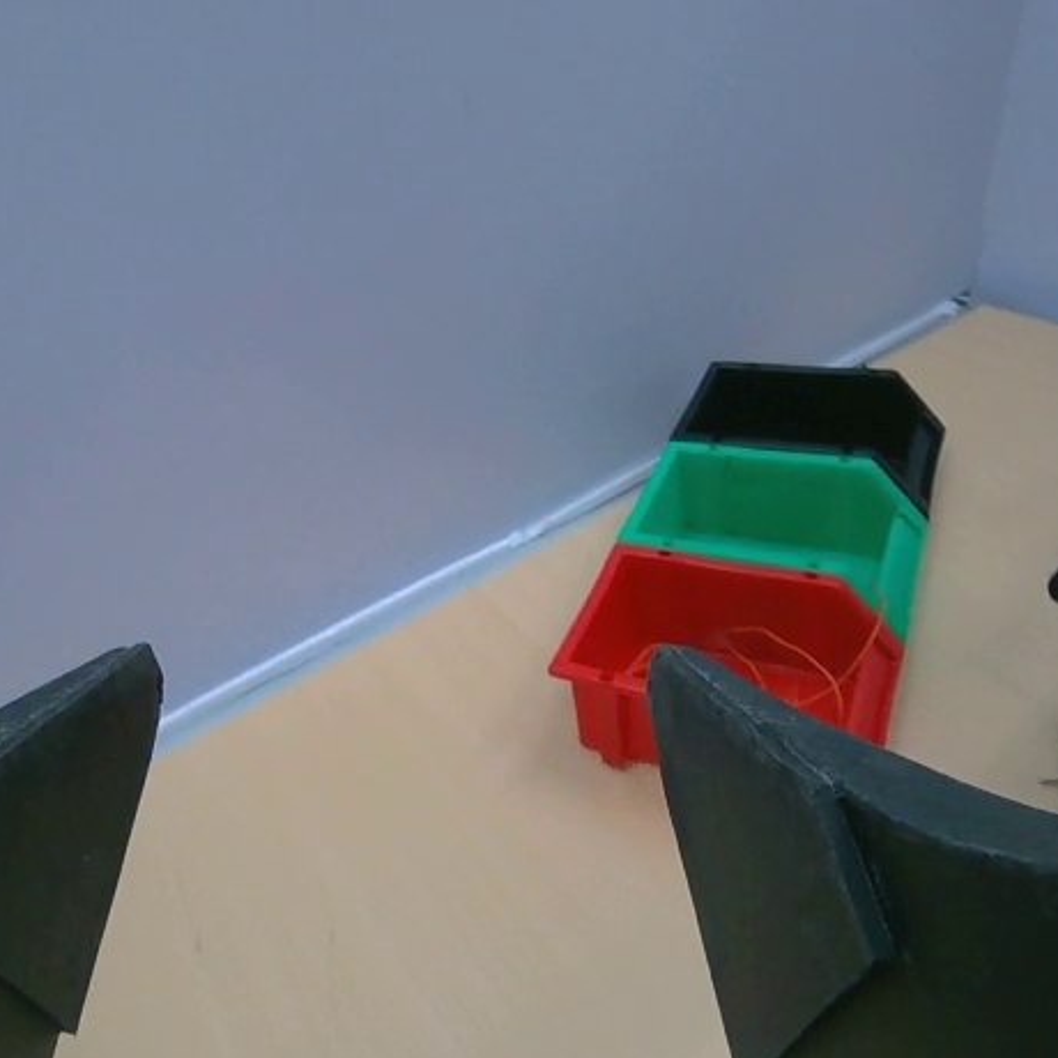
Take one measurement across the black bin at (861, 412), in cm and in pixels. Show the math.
Physical size ≈ 18.0 cm
Edges: (703, 380), (938, 451)
Apparent size = √((938 − 703)² + (451 − 380)²) = 245 px
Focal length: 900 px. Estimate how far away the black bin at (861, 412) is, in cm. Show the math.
Depth = focal length × physical size / apparent size = 900 × 18.0 / 245 = 66.1 cm
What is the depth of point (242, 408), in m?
0.58
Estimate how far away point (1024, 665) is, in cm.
54.3
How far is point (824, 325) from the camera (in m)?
0.82
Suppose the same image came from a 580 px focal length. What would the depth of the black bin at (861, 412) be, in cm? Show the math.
Depth = focal length × physical size / apparent size = 580 × 18.0 / 245 = 42.6 cm
